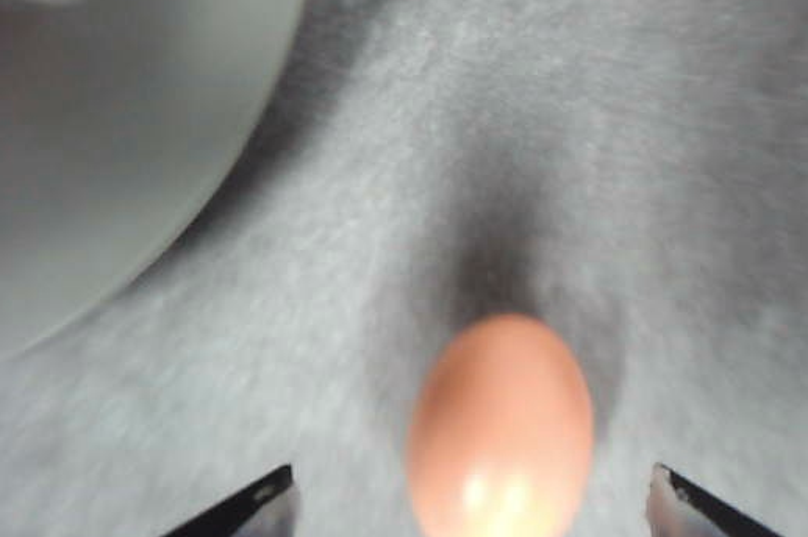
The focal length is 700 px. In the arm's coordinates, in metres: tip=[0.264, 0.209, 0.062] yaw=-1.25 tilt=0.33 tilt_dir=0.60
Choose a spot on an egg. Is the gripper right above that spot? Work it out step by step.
Egg: at (504, 444)
Spot straight below the gripper: (481, 465)
Gap right in the image ≈ 0.005 m
Gap up in the image ≈ 0.005 m
Image right, in the arm's axes = (cos(yaw), sin(yaw)) = (cos(-1.25), sin(-1.25)) = (0.315, -0.949)
Image up, in the arm's axes = (-sin(yaw), cos(yaw)) = (0.949, 0.315)
Move = gap right · image right + gap up · image up = 0.005 · (0.315, -0.949) + 0.005 · (0.949, 0.315) = (0.006, -0.003) m
Goal = tip + move = (0.264, 0.209) + (0.006, -0.003) = (0.270, 0.206) m
Distance to move = √(0.006² + (-0.003)²) = 0.007 m
Lined up (within 0.02 m)? 0.007 < 0.02, so yes
